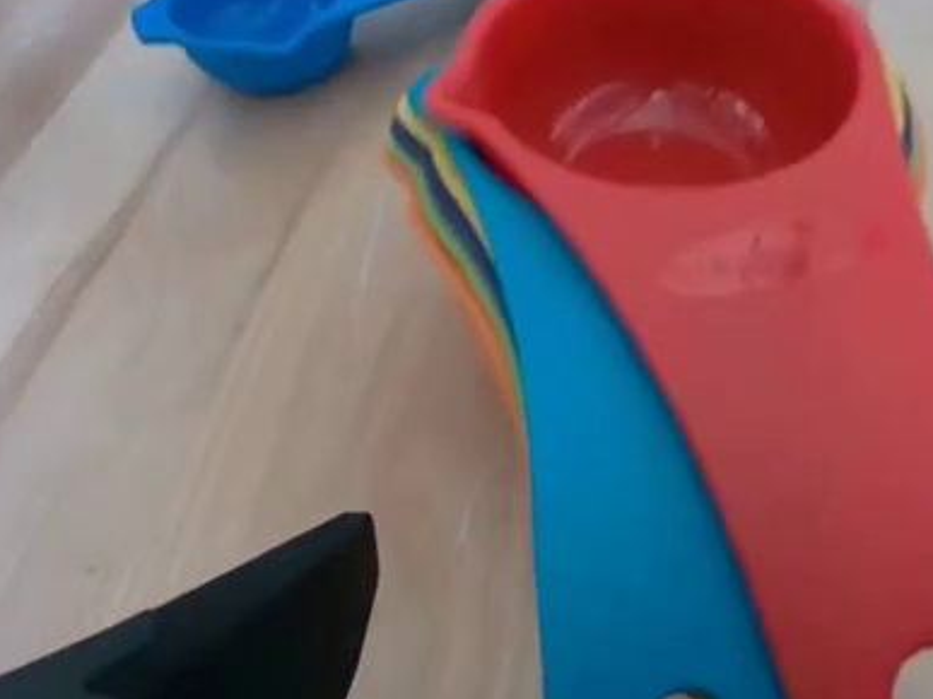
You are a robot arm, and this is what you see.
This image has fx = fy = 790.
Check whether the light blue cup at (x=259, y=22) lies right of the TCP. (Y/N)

N.

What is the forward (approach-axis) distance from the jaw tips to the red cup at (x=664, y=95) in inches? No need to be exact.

2 in or so.

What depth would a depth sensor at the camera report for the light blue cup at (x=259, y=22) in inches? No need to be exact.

Roughly 9 in from the viewpoint.

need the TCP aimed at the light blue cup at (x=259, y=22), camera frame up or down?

Up, in its own frame.

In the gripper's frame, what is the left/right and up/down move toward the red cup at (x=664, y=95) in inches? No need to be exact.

Roughly 0 in to the right and 2 in up.

